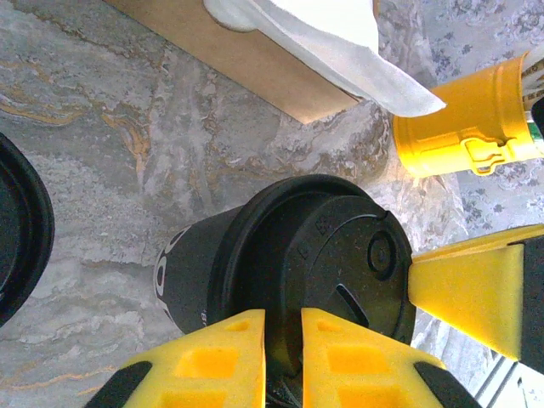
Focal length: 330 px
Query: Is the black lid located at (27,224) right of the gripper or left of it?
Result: left
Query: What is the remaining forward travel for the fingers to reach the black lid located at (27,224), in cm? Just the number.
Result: 2.4
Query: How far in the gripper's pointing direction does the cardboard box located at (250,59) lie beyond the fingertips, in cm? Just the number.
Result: 15.3
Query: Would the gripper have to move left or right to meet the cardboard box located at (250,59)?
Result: left
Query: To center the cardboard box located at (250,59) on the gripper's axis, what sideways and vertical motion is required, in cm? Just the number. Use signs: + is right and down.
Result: [-1.9, -6.4]
